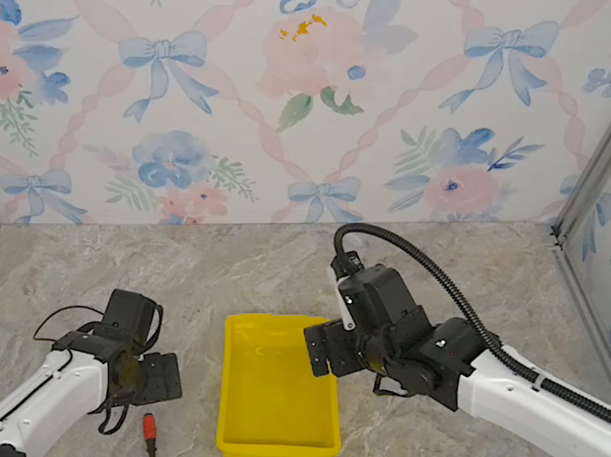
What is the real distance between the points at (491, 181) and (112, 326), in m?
0.820
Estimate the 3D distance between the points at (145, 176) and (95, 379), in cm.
63.6
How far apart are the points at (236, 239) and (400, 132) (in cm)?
37.0
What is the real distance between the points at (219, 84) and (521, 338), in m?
0.686
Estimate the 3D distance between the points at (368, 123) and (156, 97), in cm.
37.4
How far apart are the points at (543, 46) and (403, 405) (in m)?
0.617
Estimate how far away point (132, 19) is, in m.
0.936
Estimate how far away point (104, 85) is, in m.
1.016
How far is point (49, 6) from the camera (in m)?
0.913
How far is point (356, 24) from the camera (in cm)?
94.1
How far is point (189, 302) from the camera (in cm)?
110.6
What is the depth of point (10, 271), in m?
1.156
